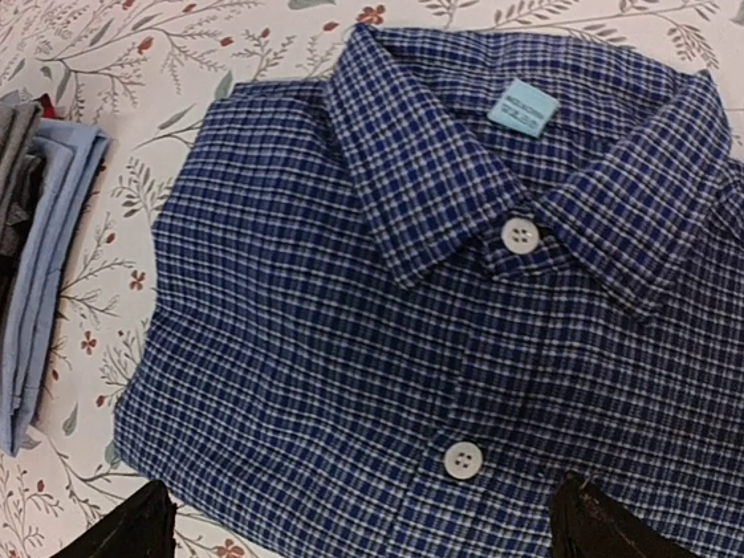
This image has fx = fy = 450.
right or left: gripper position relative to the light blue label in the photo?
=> left
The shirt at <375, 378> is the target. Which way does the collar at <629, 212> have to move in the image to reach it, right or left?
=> left
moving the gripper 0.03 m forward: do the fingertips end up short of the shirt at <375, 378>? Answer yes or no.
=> yes
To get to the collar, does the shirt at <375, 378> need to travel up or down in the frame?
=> up
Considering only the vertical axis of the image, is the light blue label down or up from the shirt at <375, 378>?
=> up
